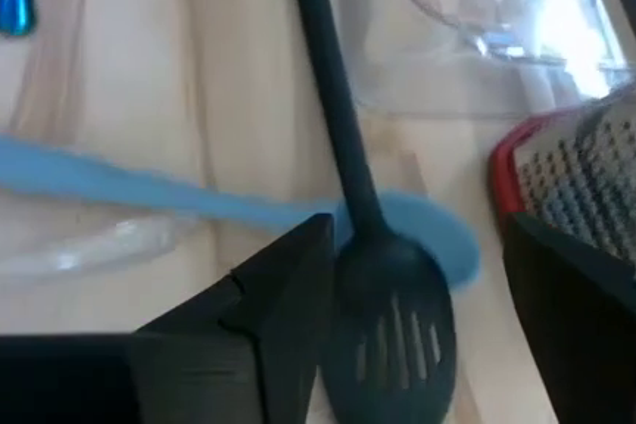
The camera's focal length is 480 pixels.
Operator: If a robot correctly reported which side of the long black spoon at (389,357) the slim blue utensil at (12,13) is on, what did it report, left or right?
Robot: Left.
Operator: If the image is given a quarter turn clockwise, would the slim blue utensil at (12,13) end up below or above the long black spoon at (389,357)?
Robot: Above.
